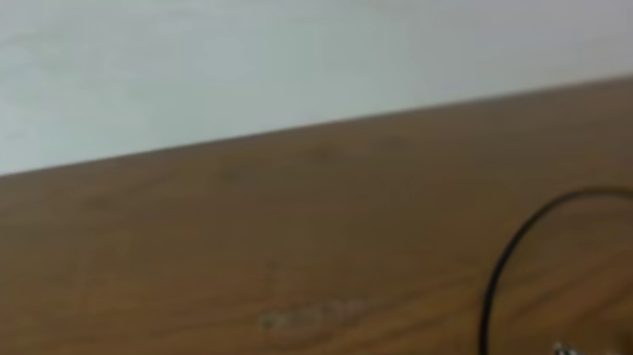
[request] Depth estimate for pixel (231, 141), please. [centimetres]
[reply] It's about 60.0 cm away.
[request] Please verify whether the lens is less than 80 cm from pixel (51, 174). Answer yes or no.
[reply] Yes
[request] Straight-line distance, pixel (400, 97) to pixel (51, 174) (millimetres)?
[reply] They're about 384 mm apart.
